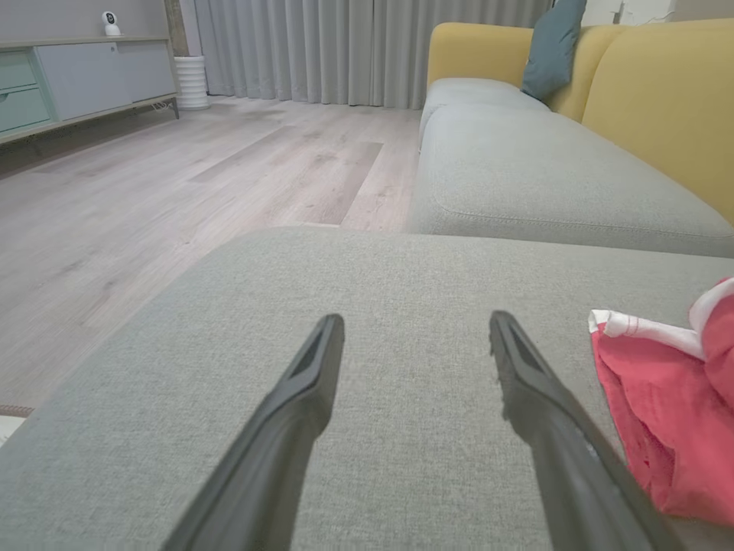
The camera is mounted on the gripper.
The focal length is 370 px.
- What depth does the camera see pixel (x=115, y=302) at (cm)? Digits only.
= 95.9
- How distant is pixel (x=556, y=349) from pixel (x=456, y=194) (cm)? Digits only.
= 42.6
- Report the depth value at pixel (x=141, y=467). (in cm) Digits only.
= 20.4
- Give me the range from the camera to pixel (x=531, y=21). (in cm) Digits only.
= 301.8
